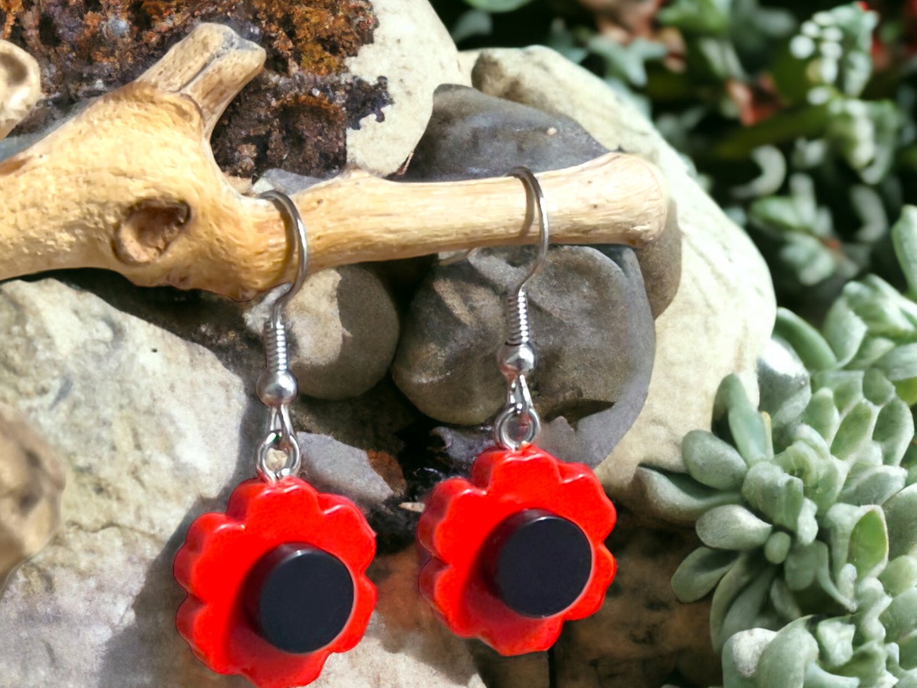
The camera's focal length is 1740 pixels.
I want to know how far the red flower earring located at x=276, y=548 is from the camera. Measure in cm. The distance between the lens and the red flower earring located at x=276, y=548 is 14.5 cm.
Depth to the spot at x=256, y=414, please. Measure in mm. The distance between the lens and the spot at x=256, y=414 is 153 mm.
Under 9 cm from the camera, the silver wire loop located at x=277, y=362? no
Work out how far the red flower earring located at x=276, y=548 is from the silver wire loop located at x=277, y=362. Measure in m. A string stretched from the red flower earring located at x=276, y=548 to the silver wire loop located at x=277, y=362 would measure 0.016 m.
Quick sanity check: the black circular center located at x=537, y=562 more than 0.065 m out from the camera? yes
